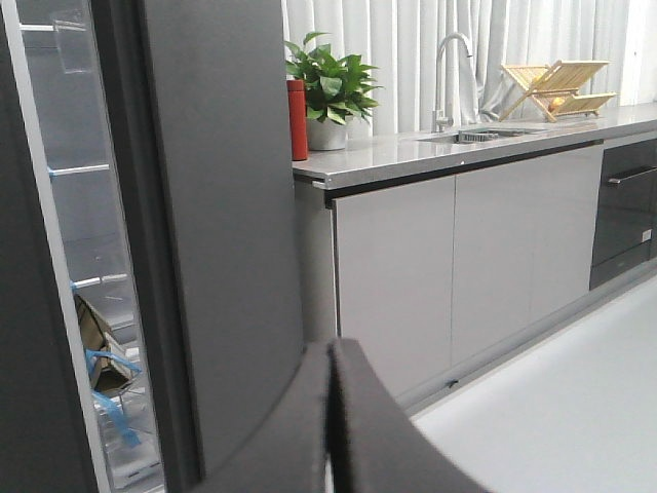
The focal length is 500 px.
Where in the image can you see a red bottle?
(296,118)

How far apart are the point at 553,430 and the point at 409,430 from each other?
5.504 feet

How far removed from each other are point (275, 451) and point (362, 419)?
0.61 inches

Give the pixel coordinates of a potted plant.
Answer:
[329,88]

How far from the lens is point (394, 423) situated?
0.08 metres

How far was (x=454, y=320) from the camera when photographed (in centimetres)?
165.8

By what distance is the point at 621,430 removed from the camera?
1517mm

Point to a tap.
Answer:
[440,120]

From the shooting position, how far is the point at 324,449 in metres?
0.07

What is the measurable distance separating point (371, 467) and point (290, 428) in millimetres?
16

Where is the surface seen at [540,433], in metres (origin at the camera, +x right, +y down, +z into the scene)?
(0.633, 0.585, 1.499)

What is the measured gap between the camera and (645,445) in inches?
57.34

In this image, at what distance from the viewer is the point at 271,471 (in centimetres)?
6.6

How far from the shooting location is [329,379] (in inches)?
3.64

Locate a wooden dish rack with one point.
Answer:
(559, 88)

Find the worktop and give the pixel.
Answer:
[431,151]

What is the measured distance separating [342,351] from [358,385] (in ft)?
0.06

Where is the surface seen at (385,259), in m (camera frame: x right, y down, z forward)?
(0.167, 0.069, 1.402)

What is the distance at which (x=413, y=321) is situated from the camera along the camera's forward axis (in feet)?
4.97
